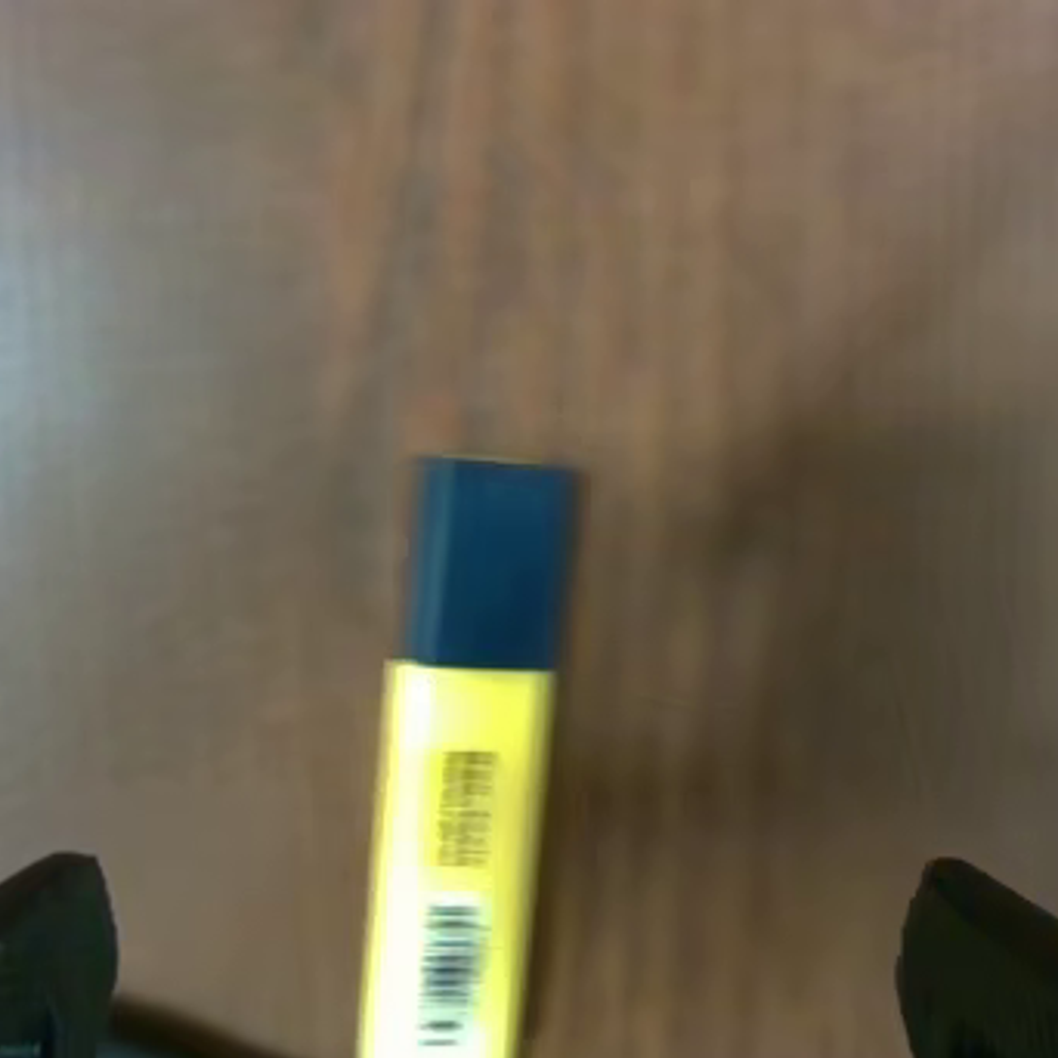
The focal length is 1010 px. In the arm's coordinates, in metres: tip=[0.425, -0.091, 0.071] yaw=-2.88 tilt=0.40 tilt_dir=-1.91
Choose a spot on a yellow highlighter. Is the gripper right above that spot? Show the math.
Yellow highlighter: pixel (465, 836)
Going straight down, the gripper lands at: (395, 715)
Offset right in the image ≈ 0.011 m
Offset up in the image ≈ -0.021 m
Image right, in the arm's axes = (cos(yaw), sin(yaw)) = (cos(-2.88), sin(-2.88)) = (-0.966, -0.259)
Image up, in the arm's axes = (-sin(yaw), cos(yaw)) = (0.259, -0.966)
Move = offset right × image right + offset up × image up = 0.011 × (-0.966, -0.259) + (-0.021) × (0.259, -0.966) = (-0.016, 0.017) m
New position = tip + move = (0.425, -0.091) + (-0.016, 0.017) = (0.409, -0.074) m
Length of the move = √((-0.016)² + 0.017²) = 0.023 m
Lined up (within 0.02 m)? 0.023 ≥ 0.02, so no
